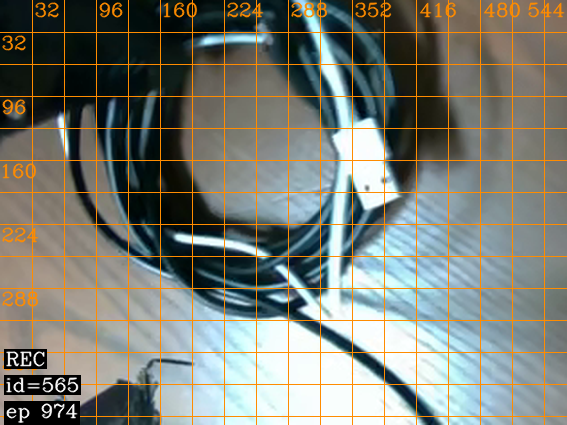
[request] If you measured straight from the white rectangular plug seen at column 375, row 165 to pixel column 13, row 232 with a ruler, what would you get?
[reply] Close to 0.204 m.
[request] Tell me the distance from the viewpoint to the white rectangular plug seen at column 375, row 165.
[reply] 0.177 m from the camera.
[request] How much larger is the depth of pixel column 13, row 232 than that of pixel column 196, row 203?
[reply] About 0.055 m further away.
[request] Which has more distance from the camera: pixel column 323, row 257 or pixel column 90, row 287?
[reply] Pixel column 90, row 287 is more distant.
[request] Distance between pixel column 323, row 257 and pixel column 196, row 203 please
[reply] Just about 0.066 m.
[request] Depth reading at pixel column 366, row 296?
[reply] 0.217 m or so.
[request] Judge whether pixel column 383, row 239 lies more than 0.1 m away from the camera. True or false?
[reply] true
